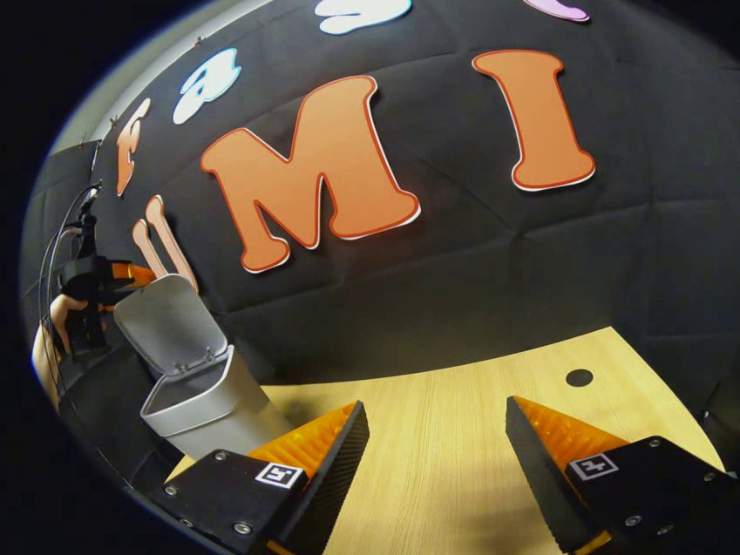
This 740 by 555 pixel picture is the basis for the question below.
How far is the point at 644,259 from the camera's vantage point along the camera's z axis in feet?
1.235

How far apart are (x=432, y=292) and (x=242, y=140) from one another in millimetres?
517

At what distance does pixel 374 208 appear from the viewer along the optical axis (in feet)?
1.541

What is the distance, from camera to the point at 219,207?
21.14 inches

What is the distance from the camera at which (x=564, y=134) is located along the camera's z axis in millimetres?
331

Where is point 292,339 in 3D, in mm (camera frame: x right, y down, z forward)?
(-197, 170, 662)

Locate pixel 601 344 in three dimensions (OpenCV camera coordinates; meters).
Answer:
(0.500, 0.171, 0.441)

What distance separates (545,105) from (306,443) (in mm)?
562

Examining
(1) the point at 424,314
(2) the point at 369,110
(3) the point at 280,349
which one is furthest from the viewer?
(3) the point at 280,349

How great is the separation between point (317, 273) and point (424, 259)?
0.215m

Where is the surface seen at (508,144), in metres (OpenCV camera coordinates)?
(0.215, -0.254, 0.370)

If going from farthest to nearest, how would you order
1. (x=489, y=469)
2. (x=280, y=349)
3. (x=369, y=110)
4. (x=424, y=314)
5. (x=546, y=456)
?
(x=280, y=349) → (x=424, y=314) → (x=369, y=110) → (x=489, y=469) → (x=546, y=456)

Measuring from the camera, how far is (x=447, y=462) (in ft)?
1.155

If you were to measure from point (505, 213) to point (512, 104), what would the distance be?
222mm

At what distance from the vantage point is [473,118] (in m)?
0.364

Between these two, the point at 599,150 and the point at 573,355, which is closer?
the point at 599,150

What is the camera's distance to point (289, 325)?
2.105 ft

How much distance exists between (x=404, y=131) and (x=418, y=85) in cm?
9.9

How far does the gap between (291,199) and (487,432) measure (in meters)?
0.587

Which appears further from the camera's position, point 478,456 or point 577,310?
point 577,310

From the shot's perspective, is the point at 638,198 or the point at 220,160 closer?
the point at 638,198

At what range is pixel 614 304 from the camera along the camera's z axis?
1.452ft

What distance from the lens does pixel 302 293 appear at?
589 millimetres
